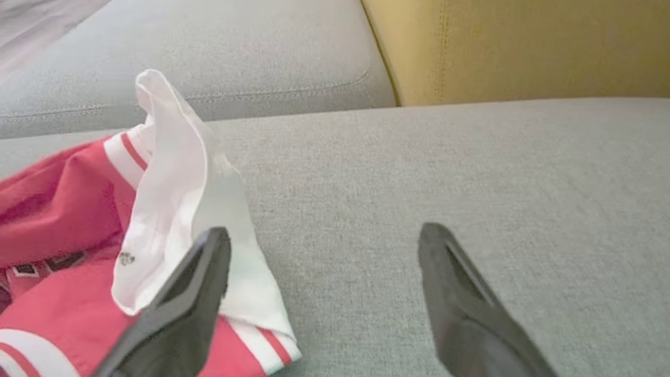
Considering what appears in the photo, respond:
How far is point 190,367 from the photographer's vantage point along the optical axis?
81 mm

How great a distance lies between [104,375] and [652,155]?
361 millimetres

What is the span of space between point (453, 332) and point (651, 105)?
42.8 cm

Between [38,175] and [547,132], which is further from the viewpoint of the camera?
[547,132]

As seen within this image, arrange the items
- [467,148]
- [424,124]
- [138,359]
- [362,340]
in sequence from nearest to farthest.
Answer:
[138,359]
[362,340]
[467,148]
[424,124]

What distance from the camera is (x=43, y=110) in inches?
22.49

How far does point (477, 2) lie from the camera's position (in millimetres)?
475

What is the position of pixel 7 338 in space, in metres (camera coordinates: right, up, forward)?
(-0.123, -0.056, 0.167)

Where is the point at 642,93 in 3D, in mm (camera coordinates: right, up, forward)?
(343, 106, 532)

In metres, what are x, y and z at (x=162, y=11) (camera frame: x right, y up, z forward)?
(-0.286, 0.293, 0.771)

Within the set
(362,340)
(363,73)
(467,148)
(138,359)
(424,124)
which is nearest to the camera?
(138,359)

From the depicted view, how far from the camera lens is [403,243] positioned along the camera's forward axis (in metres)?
0.25

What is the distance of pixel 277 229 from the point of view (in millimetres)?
263

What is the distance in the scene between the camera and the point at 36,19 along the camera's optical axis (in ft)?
8.30

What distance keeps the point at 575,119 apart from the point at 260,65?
0.37m

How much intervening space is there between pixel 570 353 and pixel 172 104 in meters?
0.20

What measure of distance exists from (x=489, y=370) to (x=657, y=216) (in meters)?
0.25

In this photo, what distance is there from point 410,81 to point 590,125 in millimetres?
264

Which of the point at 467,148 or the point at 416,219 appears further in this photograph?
the point at 467,148

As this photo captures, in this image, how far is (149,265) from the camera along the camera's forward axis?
20.3 centimetres

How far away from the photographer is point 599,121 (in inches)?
14.76

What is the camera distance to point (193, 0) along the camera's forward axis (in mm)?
821

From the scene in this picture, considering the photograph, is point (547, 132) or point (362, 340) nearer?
point (362, 340)
